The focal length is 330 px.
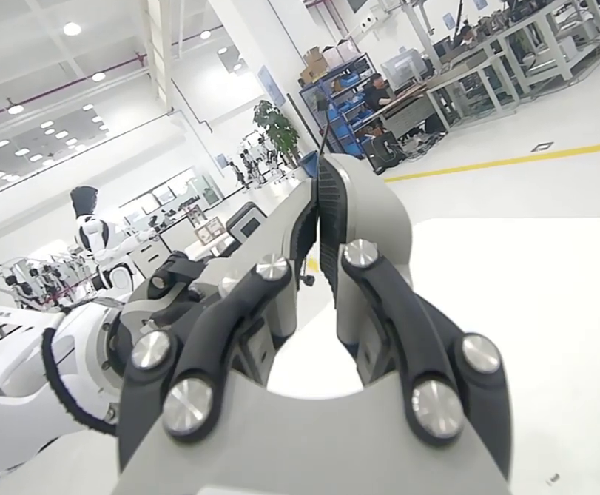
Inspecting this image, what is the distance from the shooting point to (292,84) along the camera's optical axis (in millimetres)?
4257

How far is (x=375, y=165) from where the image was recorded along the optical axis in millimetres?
4049

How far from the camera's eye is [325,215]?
11.5 centimetres

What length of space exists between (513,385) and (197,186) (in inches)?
275.72

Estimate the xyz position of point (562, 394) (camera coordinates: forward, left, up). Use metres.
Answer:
(0.354, -0.261, -0.139)

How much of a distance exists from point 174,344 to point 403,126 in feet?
14.199

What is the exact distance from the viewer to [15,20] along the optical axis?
4.544 m

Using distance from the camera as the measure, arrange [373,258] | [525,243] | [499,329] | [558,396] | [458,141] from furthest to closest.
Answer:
[458,141] → [525,243] → [499,329] → [558,396] → [373,258]

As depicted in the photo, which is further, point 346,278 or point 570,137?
point 570,137

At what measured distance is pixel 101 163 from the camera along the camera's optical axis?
666.2cm

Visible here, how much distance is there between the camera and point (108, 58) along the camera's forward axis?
246.74 inches

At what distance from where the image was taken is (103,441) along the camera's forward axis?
2.477m

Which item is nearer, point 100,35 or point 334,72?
point 334,72

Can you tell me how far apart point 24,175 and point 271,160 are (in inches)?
185.83

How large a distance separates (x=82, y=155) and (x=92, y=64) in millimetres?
1860

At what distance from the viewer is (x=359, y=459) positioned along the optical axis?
0.060 metres

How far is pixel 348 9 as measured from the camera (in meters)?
6.002

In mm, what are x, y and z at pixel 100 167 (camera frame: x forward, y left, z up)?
(6669, 4010, 1679)

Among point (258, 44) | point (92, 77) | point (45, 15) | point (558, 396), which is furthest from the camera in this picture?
point (92, 77)

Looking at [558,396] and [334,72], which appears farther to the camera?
[334,72]

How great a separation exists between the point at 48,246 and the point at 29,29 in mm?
3770

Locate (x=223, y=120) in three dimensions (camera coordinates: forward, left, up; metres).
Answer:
(6.677, 1.630, 2.741)

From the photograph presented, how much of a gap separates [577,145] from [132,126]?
294.09 inches
